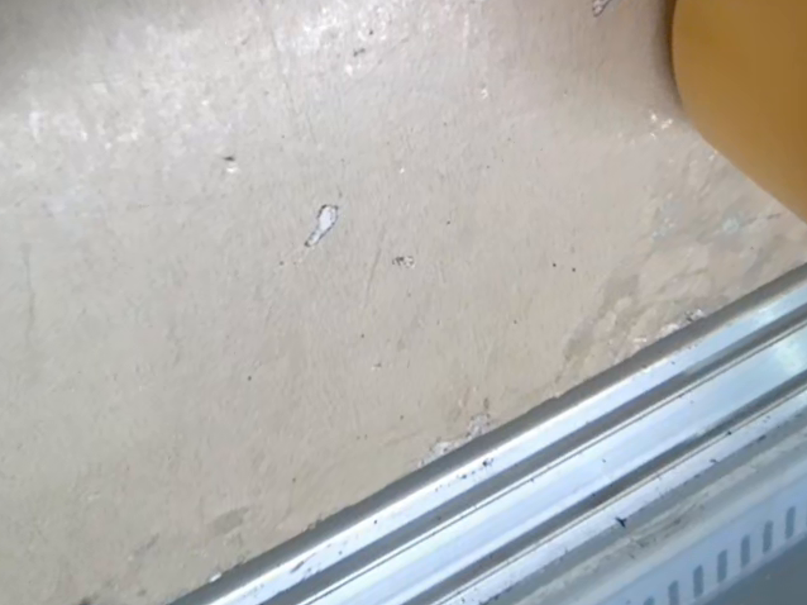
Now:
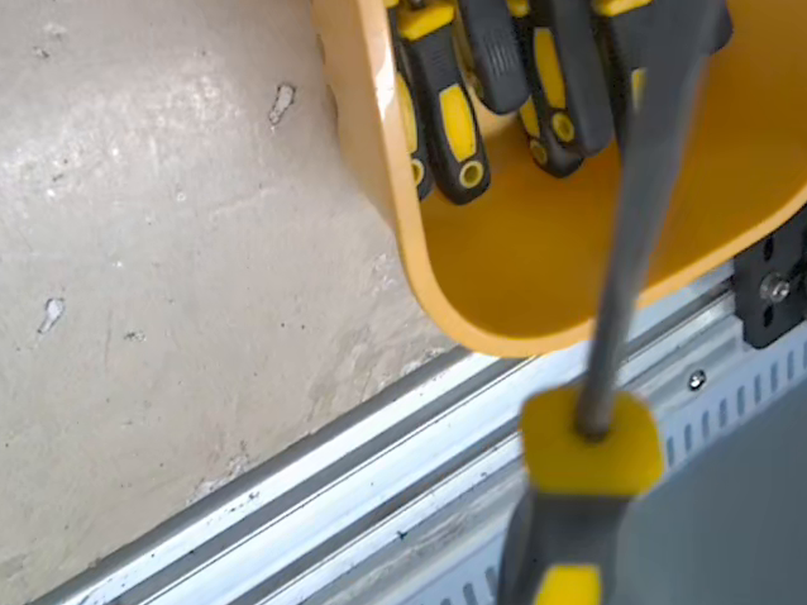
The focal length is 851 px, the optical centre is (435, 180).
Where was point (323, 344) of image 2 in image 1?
[589, 292]
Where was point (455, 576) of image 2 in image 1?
[666, 572]
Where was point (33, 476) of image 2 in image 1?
[271, 417]
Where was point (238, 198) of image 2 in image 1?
[541, 103]
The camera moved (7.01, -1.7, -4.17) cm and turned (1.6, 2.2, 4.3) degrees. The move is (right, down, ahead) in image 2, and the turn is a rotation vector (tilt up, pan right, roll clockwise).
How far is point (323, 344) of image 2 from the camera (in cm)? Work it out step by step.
In image 1: (589, 292)
Lens distortion: small, but non-square pixels can throw off triangulation
Estimated depth ~ 26.8 cm
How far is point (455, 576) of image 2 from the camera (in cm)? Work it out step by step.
In image 1: (666, 572)
Lens distortion: small, but non-square pixels can throw off triangulation
Estimated depth ~ 33.3 cm
